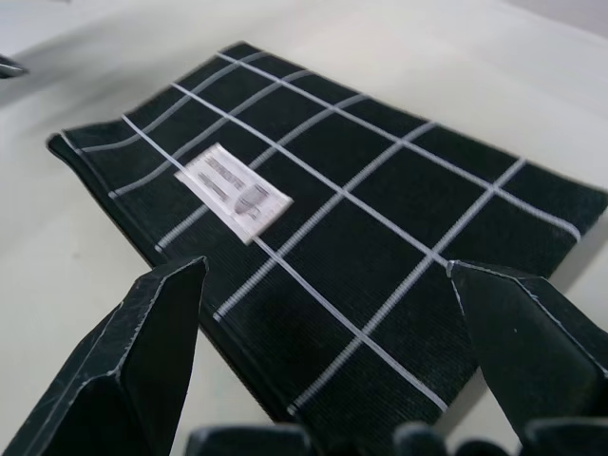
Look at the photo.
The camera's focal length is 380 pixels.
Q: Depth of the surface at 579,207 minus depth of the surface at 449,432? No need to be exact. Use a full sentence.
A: The surface at 579,207 is farther from the camera than the surface at 449,432 by 3 centimetres.
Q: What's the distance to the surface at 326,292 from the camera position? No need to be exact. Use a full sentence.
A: The camera depth at the surface at 326,292 is 13 centimetres.
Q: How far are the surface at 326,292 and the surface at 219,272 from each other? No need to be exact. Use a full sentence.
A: Measured point to point, the surface at 326,292 and the surface at 219,272 are 4 centimetres apart.
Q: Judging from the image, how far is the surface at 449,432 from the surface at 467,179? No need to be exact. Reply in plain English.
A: Straight-line distance, the surface at 449,432 to the surface at 467,179: 9 centimetres.
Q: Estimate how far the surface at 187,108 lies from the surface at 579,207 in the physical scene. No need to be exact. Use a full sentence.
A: From the surface at 579,207 to the surface at 187,108 it is 19 centimetres.
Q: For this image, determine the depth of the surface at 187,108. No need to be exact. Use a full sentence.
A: The depth of the surface at 187,108 is 20 centimetres.
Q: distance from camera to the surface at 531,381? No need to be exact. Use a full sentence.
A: In camera coordinates, the surface at 531,381 has a depth of 7 centimetres.
